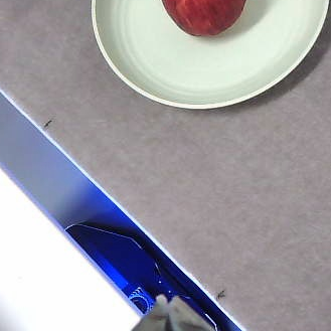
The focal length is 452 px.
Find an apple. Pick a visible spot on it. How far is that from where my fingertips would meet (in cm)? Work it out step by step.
Where the fingertips would meet: pixel (168, 312), depth ≈ 13.4 cm
Apple: pixel (202, 4), depth ≈ 35.0 cm
Forward = object depth - fingertip depth = 35.0 - 13.4 = 21.6 cm
Right of the fingertips ≈ 2.6 cm
Down from the fingertips ≈ -19.5 cm
Total distance = √(forward² + right² + down²) = √(21.6² + 2.6² + (-19.5)²) = 29.2 cm
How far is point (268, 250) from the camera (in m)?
0.371
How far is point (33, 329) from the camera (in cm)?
38.9
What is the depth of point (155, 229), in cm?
38.9
